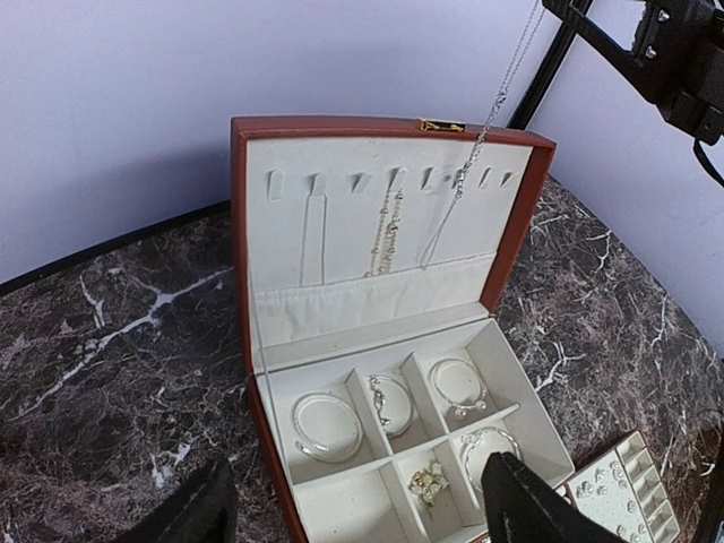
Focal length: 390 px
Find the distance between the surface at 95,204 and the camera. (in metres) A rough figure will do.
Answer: 0.34 metres
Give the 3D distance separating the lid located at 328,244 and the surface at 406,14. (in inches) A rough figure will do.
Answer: 14 inches
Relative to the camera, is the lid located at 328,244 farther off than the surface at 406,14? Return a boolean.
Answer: False
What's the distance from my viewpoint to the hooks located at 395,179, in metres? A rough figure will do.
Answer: 0.24 metres
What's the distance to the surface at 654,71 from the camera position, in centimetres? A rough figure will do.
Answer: 13 centimetres
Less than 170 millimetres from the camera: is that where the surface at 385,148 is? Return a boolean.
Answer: False
